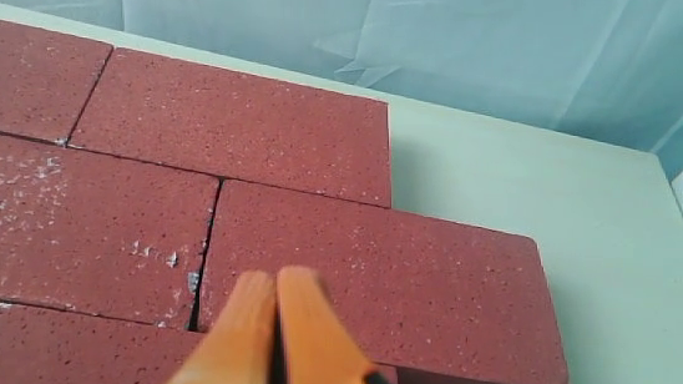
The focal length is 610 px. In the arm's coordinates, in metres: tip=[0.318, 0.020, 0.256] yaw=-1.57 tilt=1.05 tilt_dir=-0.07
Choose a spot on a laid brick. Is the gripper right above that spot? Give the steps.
Laid brick: pixel (47, 378)
Where the gripper would land: below the picture
Error right in the picture ≈ -0.088 m
Error up in the picture ≈ 0.063 m
Picture right, in the arm's axes = (cos(yaw), sin(yaw)) = (cos(-1.57), sin(-1.57)) = (0.001, -1.000)
Picture up, in the arm's axes = (-sin(yaw), cos(yaw)) = (1.000, 0.001)
Move = error right * picture right + error up * picture up = -0.088 * (0.001, -1.000) + 0.063 * (1.000, 0.001) = (0.063, 0.088) m
Target = tip + move = (0.318, 0.020) + (0.063, 0.088) = (0.381, 0.108) m
Distance to move = sqrt(0.063^2 + 0.088^2) = 0.108 m
Lined up (within 0.02 m)? 0.108 >= 0.02, so no
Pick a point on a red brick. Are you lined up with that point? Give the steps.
Red brick: pixel (163, 110)
Where the gripper would land: below the picture
Error right in the picture ≈ -0.055 m
Error up in the picture ≈ 0.276 m
Picture right, in the arm's axes = (cos(yaw), sin(yaw)) = (cos(-1.57), sin(-1.57)) = (0.001, -1.000)
Picture up, in the arm's axes = (-sin(yaw), cos(yaw)) = (1.000, 0.001)
Move = error right * picture right + error up * picture up = -0.055 * (0.001, -1.000) + 0.276 * (1.000, 0.001) = (0.276, 0.055) m
Target = tip + move = (0.318, 0.020) + (0.276, 0.055) = (0.594, 0.075) m
Distance to move = sqrt(0.276^2 + 0.055^2) = 0.281 m
Lined up (within 0.02 m)? 0.281 >= 0.02, so no
